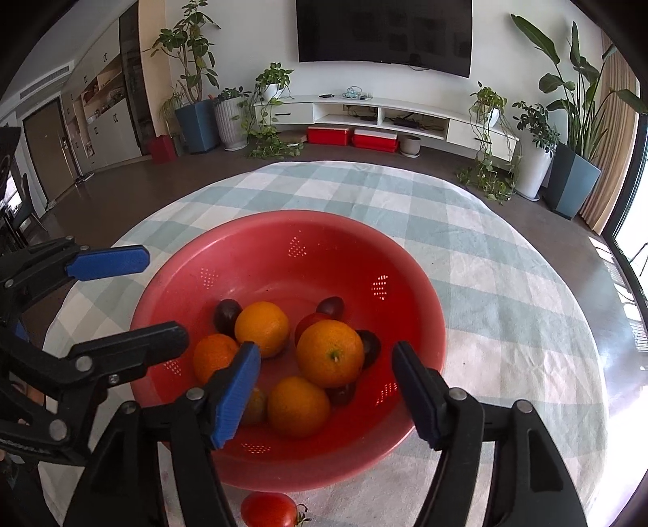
The camera depth at the biggest at pixel column 330, row 353 is 0.125 m.
The vector from the checked cloth at pixel column 506, row 292 to the red colander at pixel column 292, row 231 has a length of 0.222 m.
The checked cloth at pixel column 506, row 292 is at a depth of 0.207 m.
The range from the camera to the red colander at pixel column 292, row 231 is 0.204 m.
The image puts point column 195, row 199 at a depth of 0.341 m.
In camera coordinates, point column 416, row 81 has a depth of 1.347 m.
Between the biggest at pixel column 330, row 353 and point column 195, row 199, the distance is 0.345 m.
